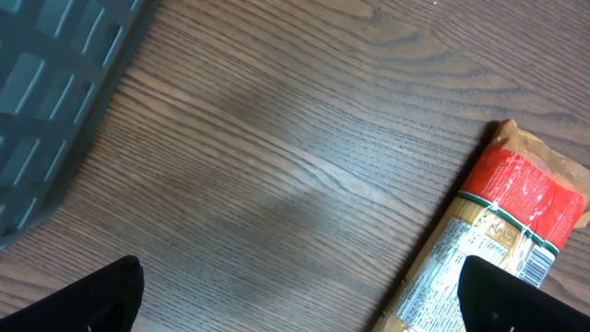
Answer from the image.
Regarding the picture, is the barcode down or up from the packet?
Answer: down
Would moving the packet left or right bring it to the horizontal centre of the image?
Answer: left
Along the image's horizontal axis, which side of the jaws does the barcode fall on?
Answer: right
